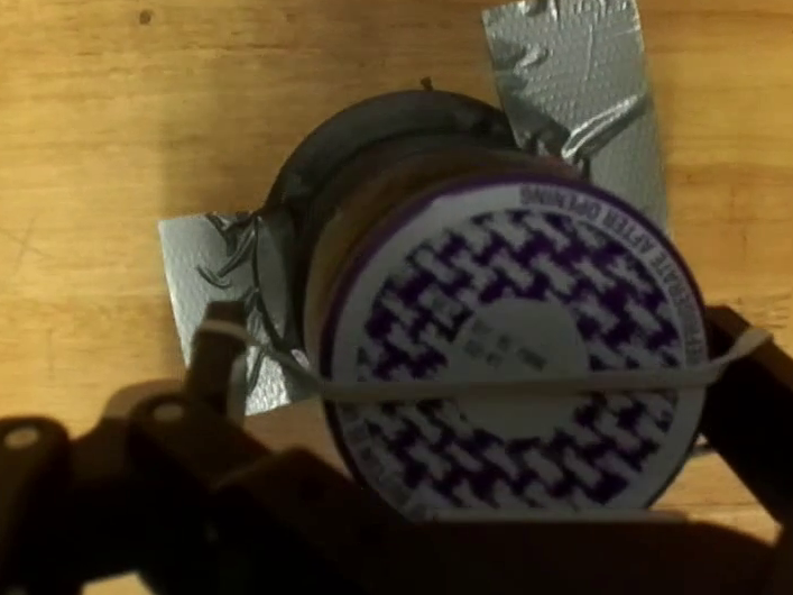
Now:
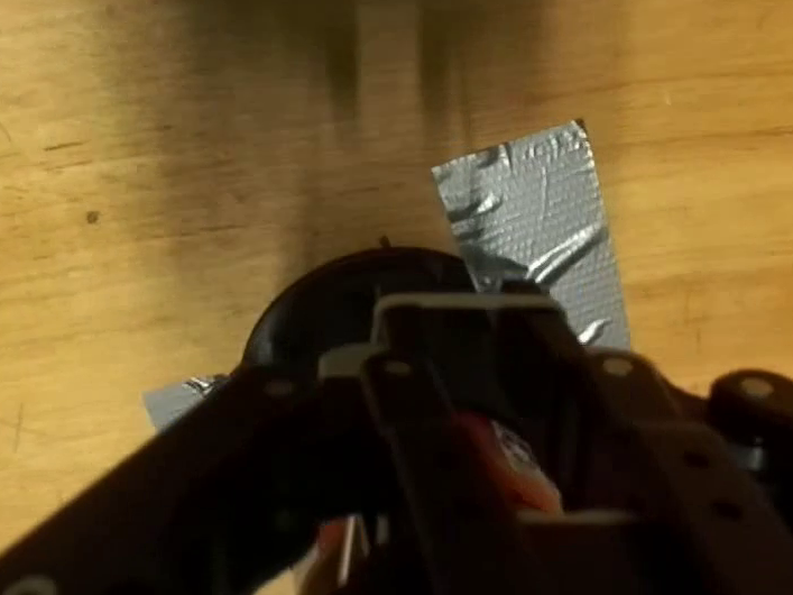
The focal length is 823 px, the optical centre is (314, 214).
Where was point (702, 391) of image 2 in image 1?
[746, 309]
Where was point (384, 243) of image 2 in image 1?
[426, 84]
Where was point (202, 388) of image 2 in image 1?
[221, 225]
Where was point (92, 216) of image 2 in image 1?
[145, 15]
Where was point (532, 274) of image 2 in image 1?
[573, 139]
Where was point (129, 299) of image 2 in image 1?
[165, 111]
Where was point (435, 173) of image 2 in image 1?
[484, 16]
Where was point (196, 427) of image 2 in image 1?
on the gripper
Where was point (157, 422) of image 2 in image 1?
[168, 260]
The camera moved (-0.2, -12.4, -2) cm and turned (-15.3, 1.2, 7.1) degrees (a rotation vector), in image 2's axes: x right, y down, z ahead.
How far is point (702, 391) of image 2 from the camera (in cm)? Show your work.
Same point in image 1: (746, 309)
Lens distortion: small
Without the rotation = (746, 309) rotated by (15.3, -1.2, -7.1) degrees = (725, 35)
Parallax in y = 35 − 391 = -356 px
Pixels from centre = 35 − 214 = -179 px
Depth = (focal length × move down − pixels from centre × move ahead) ÷ parallax = (823 × (-12.4) − (-179) × (-2)) ÷ (-356) = (-10205.2 − 358) ÷ (-356) = -10563.2 ÷ (-356) = 29.7 cm
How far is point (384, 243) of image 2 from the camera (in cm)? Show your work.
Same point in image 1: (426, 84)
Lens distortion: small
Without the rotation = (426, 84) rotated by (15.3, -1.2, -7.1) degrees = (385, -169)
Parallax in y = -169 − 243 = -412 px
Pixels from centre = -169 − 214 = -383 px
Depth = (focal length × move down − pixels from centre × move ahead) ÷ parallax = (823 × (-12.4) − (-383) × (-2)) ÷ (-412) = (-10205.2 − 766) ÷ (-412) = -10971.2 ÷ (-412) = 26.6 cm
